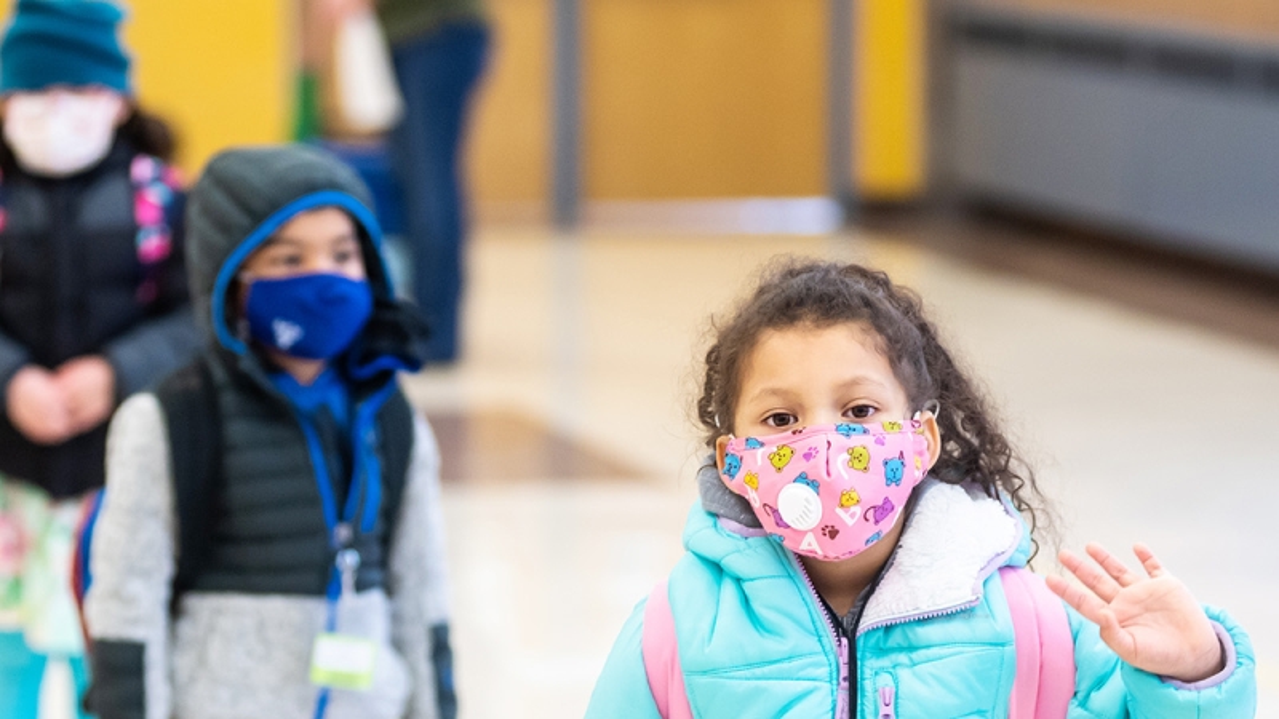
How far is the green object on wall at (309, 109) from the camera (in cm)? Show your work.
Edge pixels: (307, 69), (307, 141)
Actual size ≈ 32.1 cm
Size in the image = 141 - 69 = 72 px
Focal length ≈ 3920 px
Depth = focal length × actual size / size in the image = 3920 × 32.1 / 72 = 1747.7 cm
